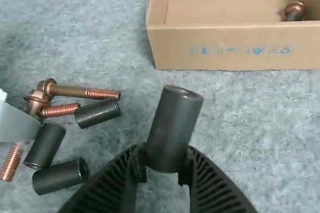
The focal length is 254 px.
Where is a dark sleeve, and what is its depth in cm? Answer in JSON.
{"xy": [174, 126], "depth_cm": 11.1}
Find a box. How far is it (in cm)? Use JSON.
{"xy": [244, 49], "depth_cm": 21.5}
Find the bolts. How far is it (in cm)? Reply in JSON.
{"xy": [81, 91], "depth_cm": 22.7}
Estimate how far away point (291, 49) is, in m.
0.21
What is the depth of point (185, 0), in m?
0.30
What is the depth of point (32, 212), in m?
0.18
